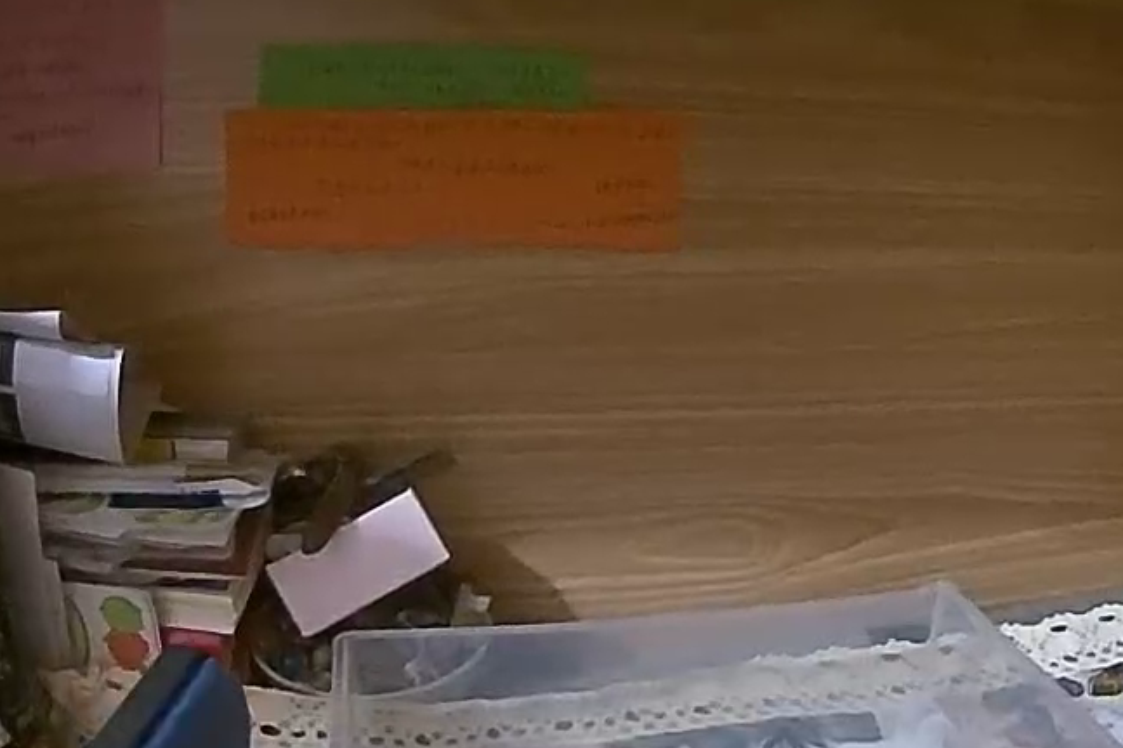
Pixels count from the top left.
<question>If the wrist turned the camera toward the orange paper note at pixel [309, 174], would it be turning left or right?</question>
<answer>Left</answer>
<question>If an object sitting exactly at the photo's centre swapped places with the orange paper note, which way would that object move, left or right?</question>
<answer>Left</answer>
